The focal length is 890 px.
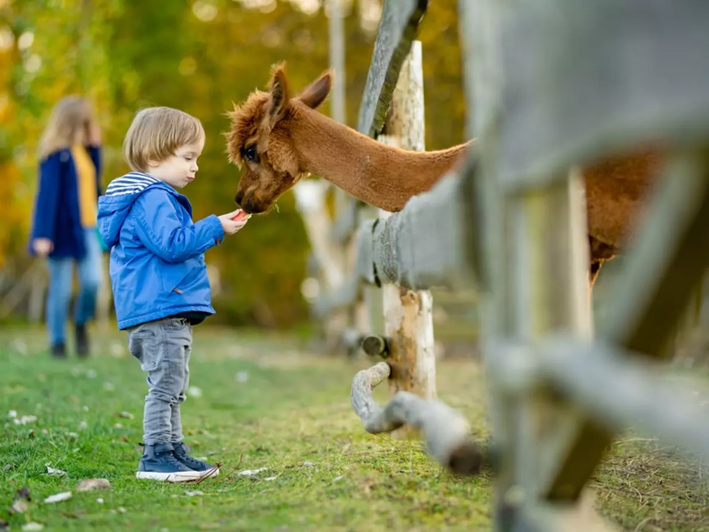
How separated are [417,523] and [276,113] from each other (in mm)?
2107

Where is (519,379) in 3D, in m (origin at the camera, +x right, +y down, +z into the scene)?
(0.35, 0.24, 1.91)

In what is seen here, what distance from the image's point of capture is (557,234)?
194cm

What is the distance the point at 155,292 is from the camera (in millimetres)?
3531

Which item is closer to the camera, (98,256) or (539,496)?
(539,496)

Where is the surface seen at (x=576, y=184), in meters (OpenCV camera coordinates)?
(0.51, -0.19, 2.05)

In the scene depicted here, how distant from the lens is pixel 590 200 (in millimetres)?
2713

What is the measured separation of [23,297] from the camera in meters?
20.2

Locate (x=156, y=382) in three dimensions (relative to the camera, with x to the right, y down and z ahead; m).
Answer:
(-0.80, 0.47, 3.56)

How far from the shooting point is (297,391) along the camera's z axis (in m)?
6.89

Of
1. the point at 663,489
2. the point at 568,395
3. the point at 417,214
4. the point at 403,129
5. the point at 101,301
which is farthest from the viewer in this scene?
the point at 101,301

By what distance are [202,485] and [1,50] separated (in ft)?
39.9

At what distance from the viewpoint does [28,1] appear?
11.7 metres

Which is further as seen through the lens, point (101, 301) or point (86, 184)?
point (101, 301)

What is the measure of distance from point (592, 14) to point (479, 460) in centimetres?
114

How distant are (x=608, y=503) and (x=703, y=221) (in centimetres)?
154

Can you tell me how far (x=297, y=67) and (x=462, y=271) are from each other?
1241 centimetres

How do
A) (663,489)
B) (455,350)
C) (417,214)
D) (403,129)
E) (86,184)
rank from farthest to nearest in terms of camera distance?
(455,350)
(86,184)
(403,129)
(663,489)
(417,214)

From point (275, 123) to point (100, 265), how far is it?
170 inches

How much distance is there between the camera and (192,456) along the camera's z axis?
13.3 ft

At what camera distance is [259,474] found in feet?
11.2

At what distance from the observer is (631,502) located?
116 inches

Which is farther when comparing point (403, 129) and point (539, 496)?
point (403, 129)
